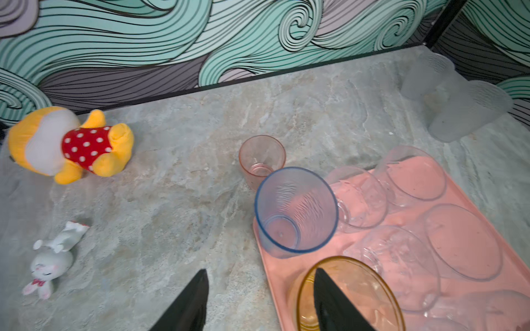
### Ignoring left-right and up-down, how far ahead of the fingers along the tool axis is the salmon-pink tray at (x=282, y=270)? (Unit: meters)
0.13

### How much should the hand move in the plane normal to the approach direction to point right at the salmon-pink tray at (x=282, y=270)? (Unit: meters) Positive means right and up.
(+0.03, -0.17)

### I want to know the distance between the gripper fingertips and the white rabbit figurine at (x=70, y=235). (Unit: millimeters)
348

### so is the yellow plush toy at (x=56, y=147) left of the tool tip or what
yes

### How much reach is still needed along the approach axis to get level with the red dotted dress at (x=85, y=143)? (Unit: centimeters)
24

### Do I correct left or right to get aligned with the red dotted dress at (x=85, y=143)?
left

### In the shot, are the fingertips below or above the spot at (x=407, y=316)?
above

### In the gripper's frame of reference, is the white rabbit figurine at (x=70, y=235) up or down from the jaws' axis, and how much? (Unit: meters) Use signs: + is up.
-0.12

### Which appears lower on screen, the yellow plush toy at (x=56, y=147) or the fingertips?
the fingertips

